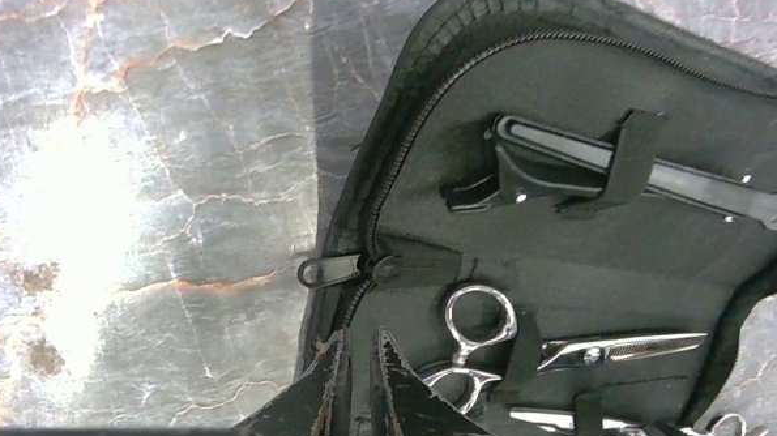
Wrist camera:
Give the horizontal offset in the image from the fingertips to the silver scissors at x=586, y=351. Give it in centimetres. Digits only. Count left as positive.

-9.5

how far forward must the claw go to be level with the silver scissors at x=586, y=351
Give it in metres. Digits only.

0.033

